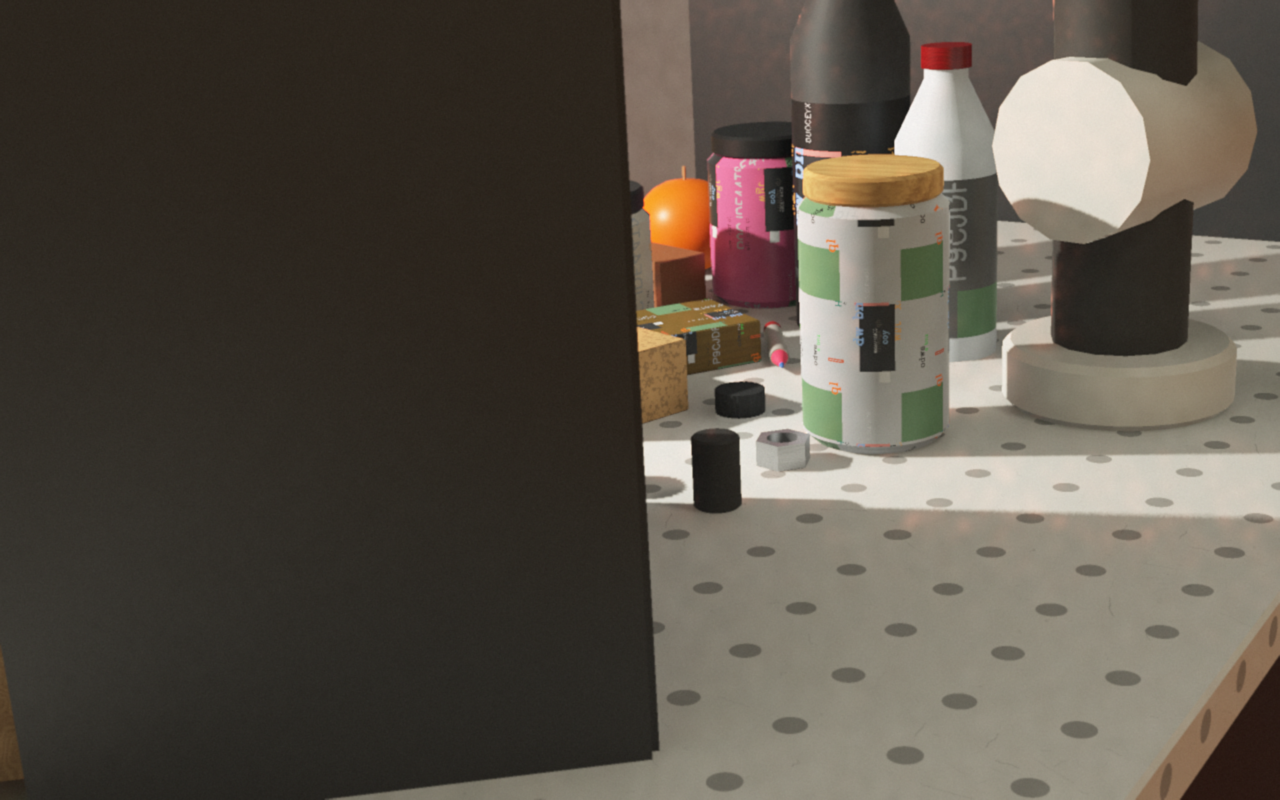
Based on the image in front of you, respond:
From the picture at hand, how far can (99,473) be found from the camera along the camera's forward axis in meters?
0.555

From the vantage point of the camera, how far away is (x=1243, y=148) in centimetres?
93.2

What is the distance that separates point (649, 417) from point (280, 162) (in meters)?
0.466

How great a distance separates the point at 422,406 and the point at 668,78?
449.4cm

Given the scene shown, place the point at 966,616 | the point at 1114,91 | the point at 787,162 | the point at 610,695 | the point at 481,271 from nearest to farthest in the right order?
the point at 481,271, the point at 610,695, the point at 966,616, the point at 1114,91, the point at 787,162

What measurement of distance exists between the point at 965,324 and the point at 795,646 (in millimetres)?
410

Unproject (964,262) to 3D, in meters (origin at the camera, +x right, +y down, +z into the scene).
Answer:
(0.194, -0.082, 1.044)

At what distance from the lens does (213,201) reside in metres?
0.536

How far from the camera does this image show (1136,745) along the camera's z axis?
60.8cm

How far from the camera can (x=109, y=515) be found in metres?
0.560

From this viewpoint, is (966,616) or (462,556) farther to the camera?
(966,616)

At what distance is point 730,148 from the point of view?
1.182 metres

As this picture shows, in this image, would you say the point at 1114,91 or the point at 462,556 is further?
the point at 1114,91

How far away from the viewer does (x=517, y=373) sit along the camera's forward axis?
1.861ft

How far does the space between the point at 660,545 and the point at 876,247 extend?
19.1cm

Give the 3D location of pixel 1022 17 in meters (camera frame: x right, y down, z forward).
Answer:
(0.303, -0.303, 1.385)

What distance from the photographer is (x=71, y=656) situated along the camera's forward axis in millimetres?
572

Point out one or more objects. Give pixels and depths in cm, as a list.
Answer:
- cylinder [716, 470]: 83.3 cm
- jar [752, 215]: 118.5 cm
